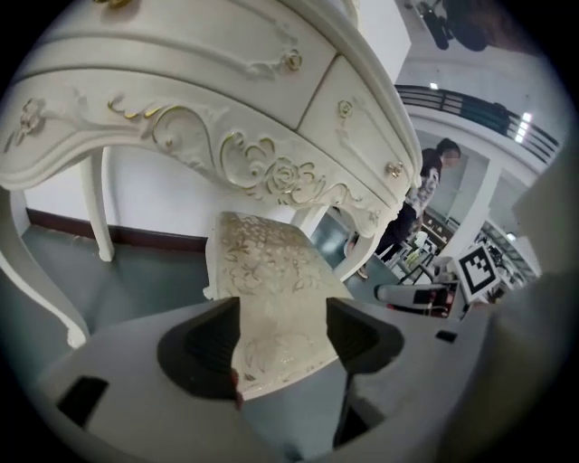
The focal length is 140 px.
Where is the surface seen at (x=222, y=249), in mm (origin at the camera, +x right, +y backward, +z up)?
(-104, -202, -29)

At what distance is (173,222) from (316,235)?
1487 mm

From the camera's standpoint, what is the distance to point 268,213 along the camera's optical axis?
724mm

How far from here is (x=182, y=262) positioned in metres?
0.531

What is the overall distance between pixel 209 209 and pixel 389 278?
2168mm

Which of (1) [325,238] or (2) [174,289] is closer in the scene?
(2) [174,289]

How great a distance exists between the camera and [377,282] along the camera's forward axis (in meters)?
1.360

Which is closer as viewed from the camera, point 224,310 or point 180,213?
point 224,310

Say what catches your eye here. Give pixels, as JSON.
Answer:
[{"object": "table", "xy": [180, 91]}]

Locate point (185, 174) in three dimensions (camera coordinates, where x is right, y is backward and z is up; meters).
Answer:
(-0.385, -0.417, 0.213)

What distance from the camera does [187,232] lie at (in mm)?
554

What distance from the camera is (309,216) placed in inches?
28.73

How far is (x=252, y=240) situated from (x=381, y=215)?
302mm

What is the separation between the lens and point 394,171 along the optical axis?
206mm

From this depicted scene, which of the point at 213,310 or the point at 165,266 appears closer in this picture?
the point at 213,310

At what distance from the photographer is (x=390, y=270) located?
6.120ft

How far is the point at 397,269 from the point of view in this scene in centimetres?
223.1

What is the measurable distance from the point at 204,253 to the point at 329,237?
1597 millimetres
